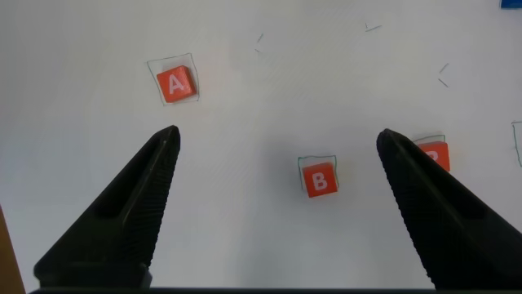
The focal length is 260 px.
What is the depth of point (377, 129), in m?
0.27
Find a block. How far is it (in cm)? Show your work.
Location: (174, 78)
Edge pixels: (161, 89), (191, 78)
Span in the image = sqrt((191 - 161)^2 + (89 - 78)^2) = 32 px
Physical span ≈ 3.3 cm
Distance from the camera = focal length * physical span / span in the image = 260 * 3.3 / 32 = 26.8 cm
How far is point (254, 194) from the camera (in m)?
0.29
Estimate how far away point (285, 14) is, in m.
0.26
